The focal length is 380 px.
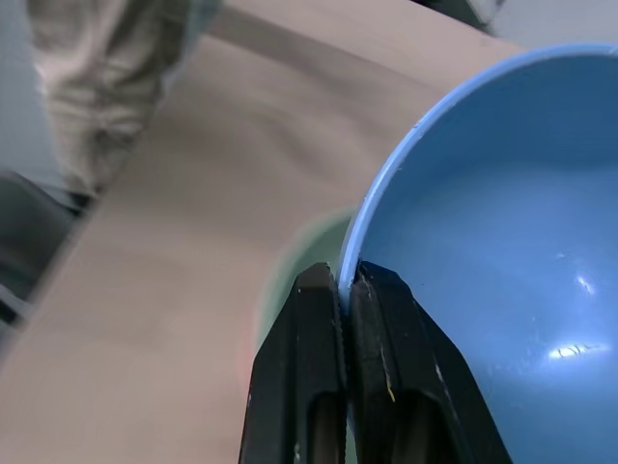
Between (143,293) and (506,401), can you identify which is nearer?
(506,401)

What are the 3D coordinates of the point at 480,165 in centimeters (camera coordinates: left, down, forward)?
(-5.3, -2.0, 11.4)

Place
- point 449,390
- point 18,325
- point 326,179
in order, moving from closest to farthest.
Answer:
point 449,390 → point 18,325 → point 326,179

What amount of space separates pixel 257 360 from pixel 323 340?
0.039ft

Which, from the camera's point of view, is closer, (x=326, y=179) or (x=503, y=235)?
(x=503, y=235)

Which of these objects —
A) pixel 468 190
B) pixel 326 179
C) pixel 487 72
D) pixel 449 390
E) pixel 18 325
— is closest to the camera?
pixel 449 390

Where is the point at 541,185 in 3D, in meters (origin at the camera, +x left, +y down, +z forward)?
(-0.078, -0.015, 0.124)

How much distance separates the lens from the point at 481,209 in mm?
122

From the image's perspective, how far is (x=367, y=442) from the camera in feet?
0.209

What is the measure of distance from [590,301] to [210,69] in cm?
33.6

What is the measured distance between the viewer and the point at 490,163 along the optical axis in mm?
114

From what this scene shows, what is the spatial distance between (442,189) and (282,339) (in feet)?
0.234

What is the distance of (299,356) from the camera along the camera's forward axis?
63 mm

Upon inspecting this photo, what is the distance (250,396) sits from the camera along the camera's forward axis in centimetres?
6.2

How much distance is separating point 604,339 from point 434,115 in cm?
11.0

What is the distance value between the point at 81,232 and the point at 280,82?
0.229m

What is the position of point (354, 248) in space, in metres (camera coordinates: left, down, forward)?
(-0.011, 0.004, 0.081)

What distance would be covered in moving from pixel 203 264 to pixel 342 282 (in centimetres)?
17.6

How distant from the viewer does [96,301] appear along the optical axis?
21.1 cm

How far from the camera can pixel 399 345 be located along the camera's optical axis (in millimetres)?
64

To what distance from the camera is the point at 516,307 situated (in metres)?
0.131

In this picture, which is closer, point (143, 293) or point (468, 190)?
point (468, 190)

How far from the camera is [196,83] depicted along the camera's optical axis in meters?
0.334
